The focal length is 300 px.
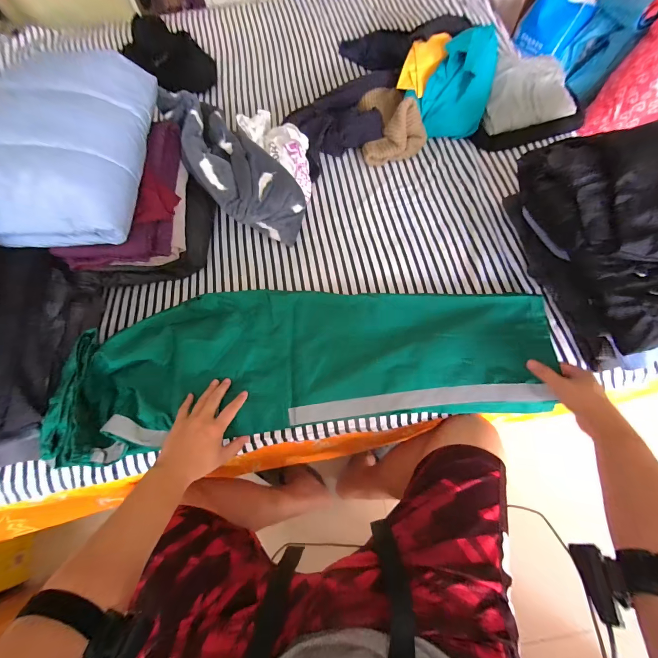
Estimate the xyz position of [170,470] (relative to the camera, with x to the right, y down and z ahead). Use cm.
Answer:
(-22.0, 19.6, 41.2)

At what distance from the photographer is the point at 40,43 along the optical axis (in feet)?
3.313

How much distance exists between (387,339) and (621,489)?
0.363 meters

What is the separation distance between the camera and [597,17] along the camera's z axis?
3.972 feet

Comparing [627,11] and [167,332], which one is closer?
[167,332]

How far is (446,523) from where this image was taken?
435 millimetres

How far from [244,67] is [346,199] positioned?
65.4cm

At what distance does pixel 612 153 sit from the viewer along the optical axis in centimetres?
43.8

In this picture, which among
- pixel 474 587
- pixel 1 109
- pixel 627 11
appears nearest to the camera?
pixel 474 587

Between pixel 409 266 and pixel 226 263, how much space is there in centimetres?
41.4

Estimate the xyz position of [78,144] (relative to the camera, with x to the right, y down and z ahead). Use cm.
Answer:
(-40.2, -29.7, 47.7)

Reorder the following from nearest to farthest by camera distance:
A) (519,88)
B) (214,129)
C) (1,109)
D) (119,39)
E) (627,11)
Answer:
(1,109), (214,129), (519,88), (119,39), (627,11)

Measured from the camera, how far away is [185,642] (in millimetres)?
368

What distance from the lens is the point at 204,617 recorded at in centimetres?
38.6

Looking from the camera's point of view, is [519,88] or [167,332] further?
[519,88]

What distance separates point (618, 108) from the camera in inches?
44.93

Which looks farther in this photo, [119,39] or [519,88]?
[119,39]

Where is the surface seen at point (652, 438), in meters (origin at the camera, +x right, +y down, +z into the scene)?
(1.195, 0.405, 1.097)

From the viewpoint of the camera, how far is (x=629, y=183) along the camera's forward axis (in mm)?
417

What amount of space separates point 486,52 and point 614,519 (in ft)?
3.035

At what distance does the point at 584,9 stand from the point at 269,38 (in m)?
1.304

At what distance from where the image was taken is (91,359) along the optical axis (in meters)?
0.522

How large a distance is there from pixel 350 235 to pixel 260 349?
0.336 metres
